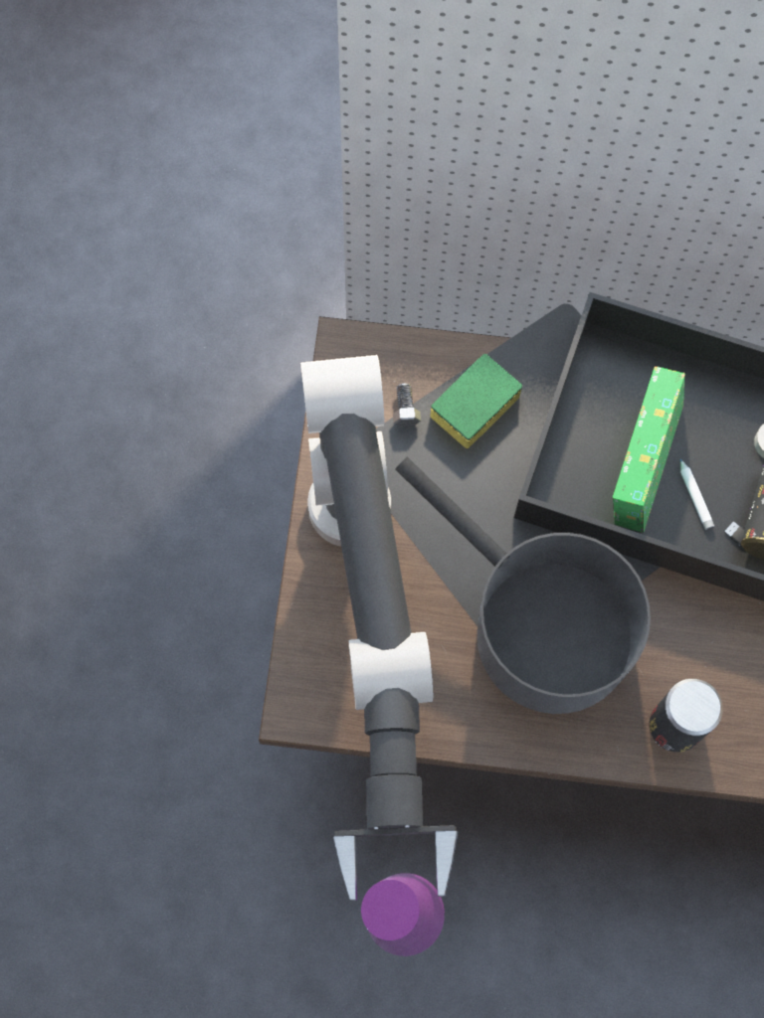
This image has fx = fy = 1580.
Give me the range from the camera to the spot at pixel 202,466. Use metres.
2.83 meters

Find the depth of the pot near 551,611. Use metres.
1.98 meters

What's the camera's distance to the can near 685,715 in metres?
1.82 meters

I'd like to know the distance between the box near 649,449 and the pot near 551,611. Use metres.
0.23 meters

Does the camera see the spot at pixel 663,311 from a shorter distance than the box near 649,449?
no

